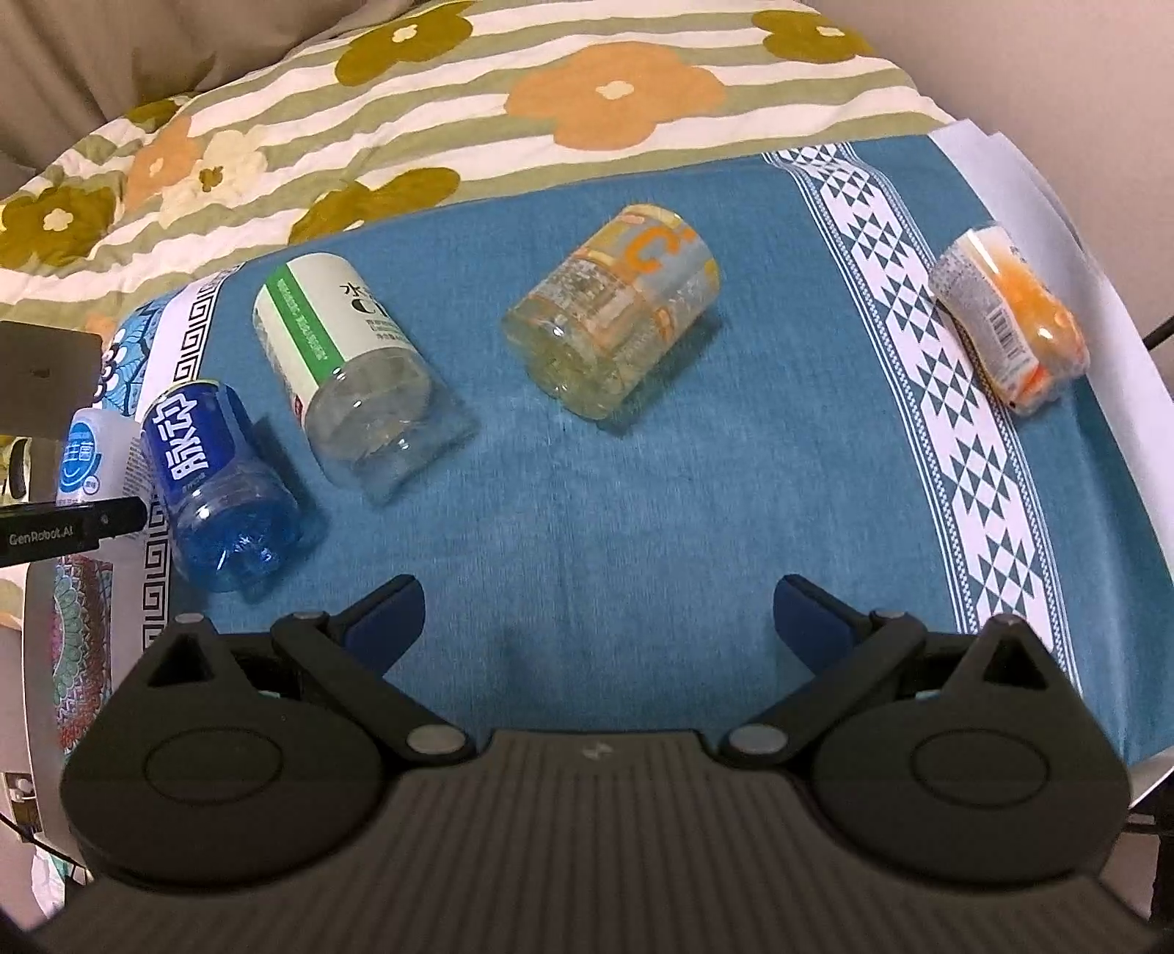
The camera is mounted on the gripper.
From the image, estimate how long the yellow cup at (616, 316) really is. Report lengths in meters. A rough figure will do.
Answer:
approximately 0.09 meters
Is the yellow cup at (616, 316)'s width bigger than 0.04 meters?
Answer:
yes
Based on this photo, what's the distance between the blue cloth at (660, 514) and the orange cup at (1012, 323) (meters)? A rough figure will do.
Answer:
approximately 0.19 meters
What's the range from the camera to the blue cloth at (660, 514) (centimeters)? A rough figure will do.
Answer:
approximately 23 centimeters
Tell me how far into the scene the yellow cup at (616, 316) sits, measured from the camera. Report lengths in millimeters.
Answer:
approximately 199 millimeters
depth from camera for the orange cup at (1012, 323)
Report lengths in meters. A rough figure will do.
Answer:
approximately 0.19 meters
